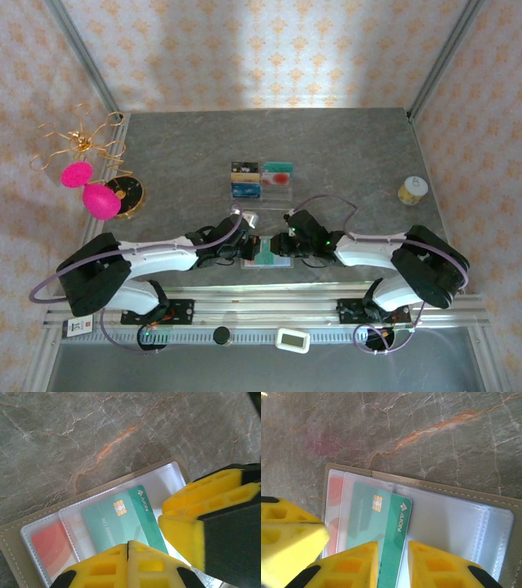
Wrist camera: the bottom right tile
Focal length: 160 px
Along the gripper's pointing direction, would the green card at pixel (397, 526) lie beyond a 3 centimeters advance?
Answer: nope
